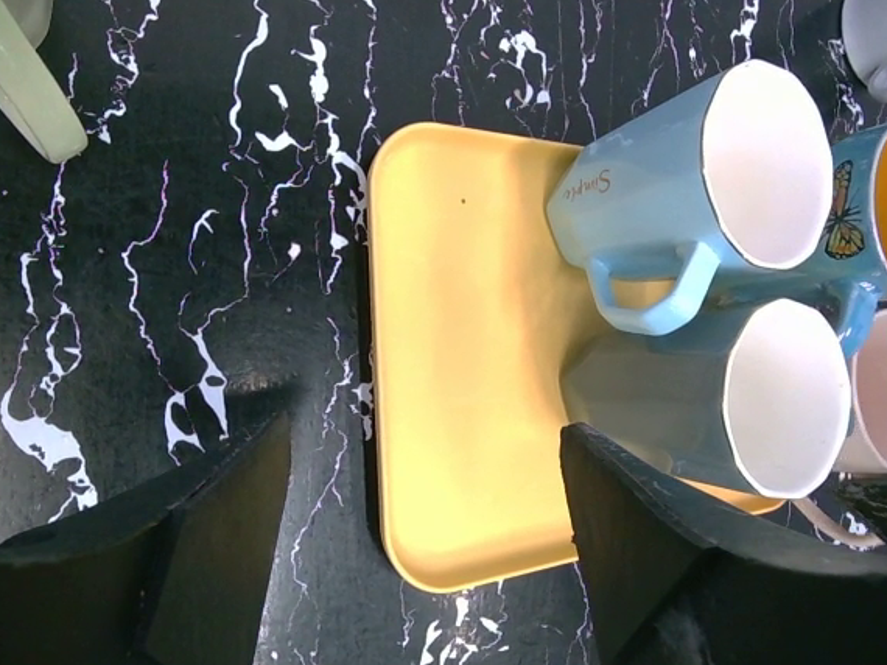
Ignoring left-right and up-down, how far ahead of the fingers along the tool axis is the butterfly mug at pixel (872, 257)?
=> 0.130 meters.
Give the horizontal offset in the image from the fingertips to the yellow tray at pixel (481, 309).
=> Right: 0.024 meters.
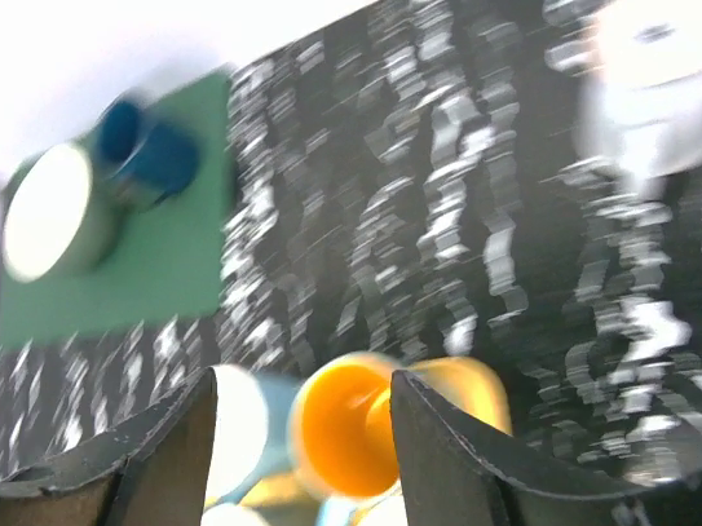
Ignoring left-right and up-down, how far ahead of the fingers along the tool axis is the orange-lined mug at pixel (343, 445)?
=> 0.075 meters.
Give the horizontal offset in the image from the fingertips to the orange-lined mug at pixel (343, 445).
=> Right: 0.026 meters.
